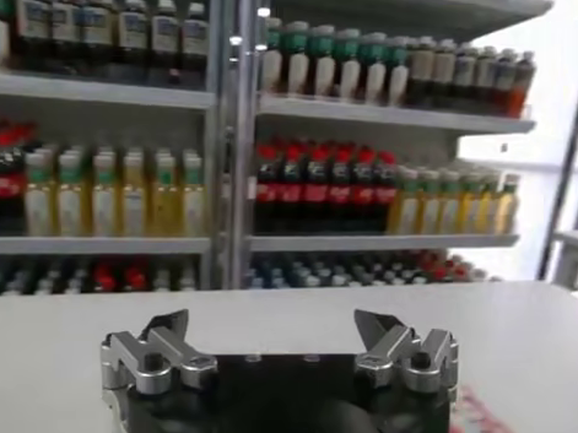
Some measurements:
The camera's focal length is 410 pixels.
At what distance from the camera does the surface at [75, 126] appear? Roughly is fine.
46 in
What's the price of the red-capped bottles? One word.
Unknown
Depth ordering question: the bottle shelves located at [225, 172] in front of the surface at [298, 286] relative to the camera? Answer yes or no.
yes
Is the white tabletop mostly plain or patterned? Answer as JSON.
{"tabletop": "plain"}
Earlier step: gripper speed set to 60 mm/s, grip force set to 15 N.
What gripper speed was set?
60 mm/s
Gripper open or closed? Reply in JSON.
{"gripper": "open"}
